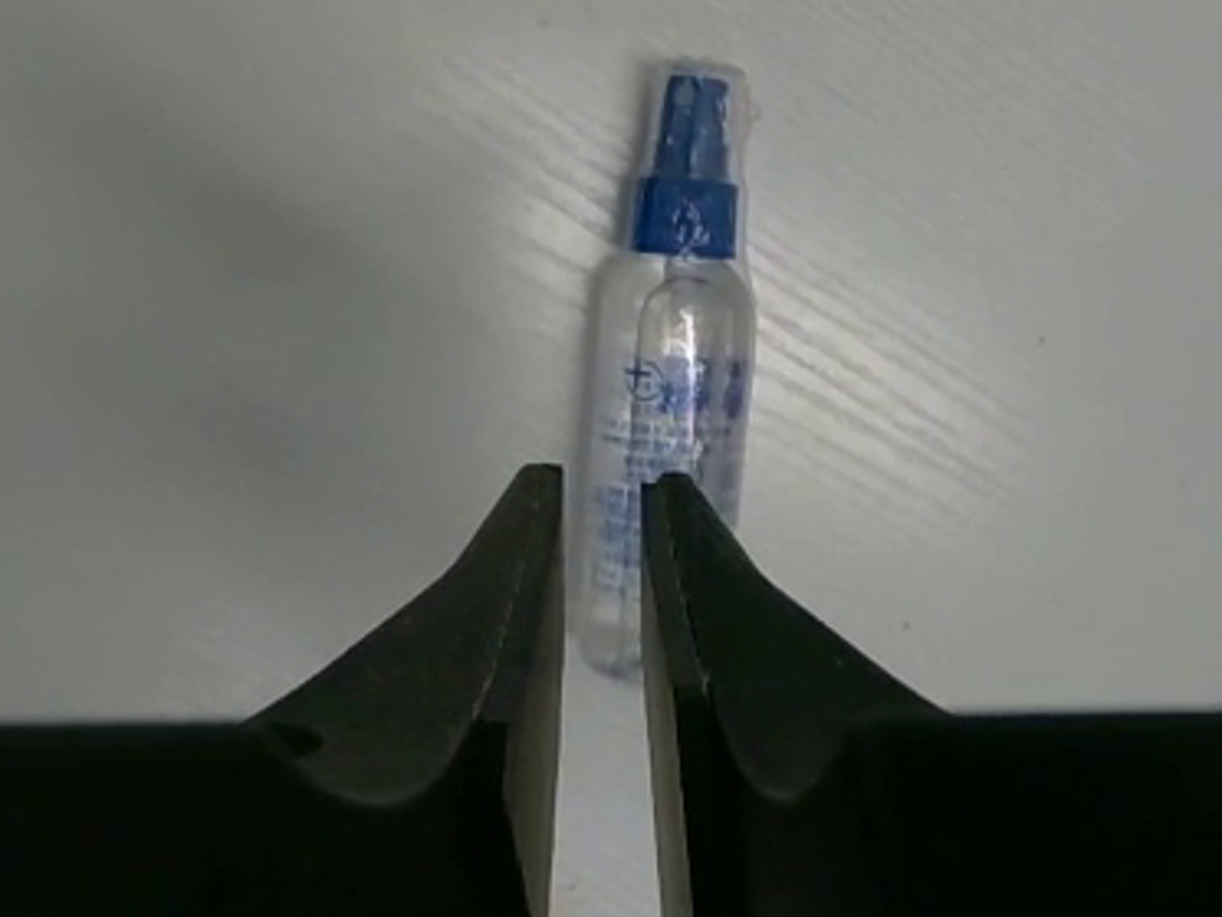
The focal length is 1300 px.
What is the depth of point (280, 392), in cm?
28.1
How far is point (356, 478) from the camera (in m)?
0.28
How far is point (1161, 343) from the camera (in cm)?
30.6
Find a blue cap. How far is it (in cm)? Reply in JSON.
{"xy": [684, 218], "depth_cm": 26.7}
